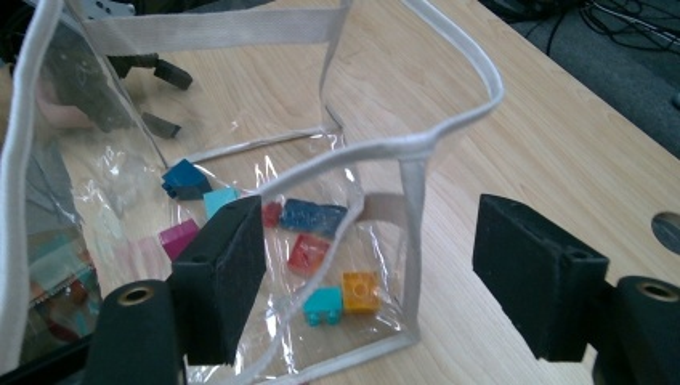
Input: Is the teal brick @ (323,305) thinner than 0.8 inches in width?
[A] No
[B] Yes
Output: A
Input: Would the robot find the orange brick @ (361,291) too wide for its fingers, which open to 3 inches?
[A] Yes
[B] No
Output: B
